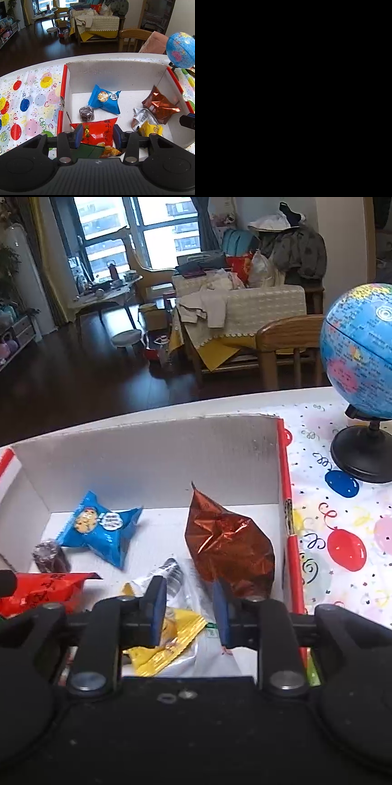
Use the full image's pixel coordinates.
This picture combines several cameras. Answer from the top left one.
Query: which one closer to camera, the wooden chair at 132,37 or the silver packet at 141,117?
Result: The silver packet is the nearer one.
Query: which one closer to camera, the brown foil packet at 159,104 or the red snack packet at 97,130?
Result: The red snack packet is the nearer one.
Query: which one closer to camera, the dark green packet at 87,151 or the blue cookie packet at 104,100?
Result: The dark green packet is the nearer one.
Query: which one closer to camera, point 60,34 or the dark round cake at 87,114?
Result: The dark round cake at 87,114 is the nearer one.
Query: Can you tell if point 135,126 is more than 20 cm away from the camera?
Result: Yes.
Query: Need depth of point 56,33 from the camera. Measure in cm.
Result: 226.7 cm, roughly.
